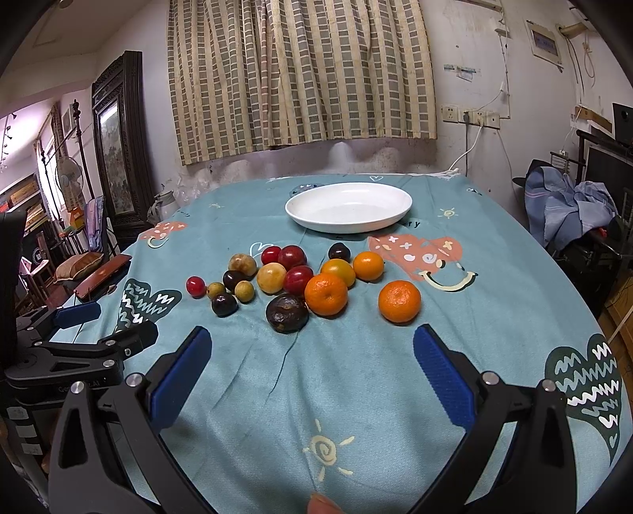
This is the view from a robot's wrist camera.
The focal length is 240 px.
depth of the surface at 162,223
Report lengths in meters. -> Estimated at 0.605 meters.
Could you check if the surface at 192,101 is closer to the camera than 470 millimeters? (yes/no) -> no
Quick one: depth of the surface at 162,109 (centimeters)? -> Maybe 118.5 centimeters.
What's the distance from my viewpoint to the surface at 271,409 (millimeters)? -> Around 165 millimeters.
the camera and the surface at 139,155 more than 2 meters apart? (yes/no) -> no
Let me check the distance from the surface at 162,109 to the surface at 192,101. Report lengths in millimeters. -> It's about 361 millimeters.
